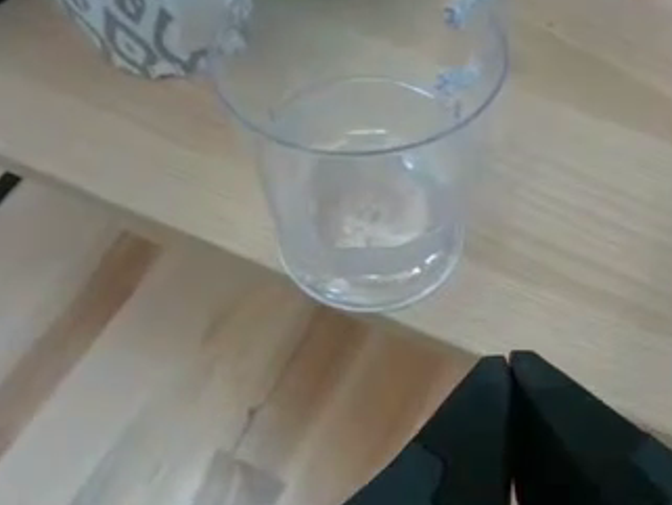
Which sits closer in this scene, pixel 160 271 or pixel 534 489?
pixel 534 489

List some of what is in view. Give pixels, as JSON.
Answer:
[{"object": "clear glass cup", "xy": [369, 177]}]

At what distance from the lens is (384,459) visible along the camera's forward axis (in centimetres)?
34.5

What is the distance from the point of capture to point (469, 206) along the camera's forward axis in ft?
0.802

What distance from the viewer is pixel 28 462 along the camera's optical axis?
359mm

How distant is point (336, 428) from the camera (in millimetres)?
356

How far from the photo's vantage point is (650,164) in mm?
251

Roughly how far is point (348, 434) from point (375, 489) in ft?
0.980

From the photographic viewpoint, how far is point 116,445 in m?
0.360

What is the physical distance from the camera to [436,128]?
0.850 feet

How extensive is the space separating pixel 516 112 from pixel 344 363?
173 millimetres

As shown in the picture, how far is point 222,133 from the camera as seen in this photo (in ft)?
0.882

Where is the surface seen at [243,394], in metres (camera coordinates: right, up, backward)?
(-0.047, -0.075, -0.369)

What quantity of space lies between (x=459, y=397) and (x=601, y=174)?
0.192 m

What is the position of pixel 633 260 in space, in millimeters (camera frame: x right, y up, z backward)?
(107, -3, -230)

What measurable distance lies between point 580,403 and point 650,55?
9.82 inches

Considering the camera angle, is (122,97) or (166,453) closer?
(122,97)

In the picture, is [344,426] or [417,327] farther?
[344,426]
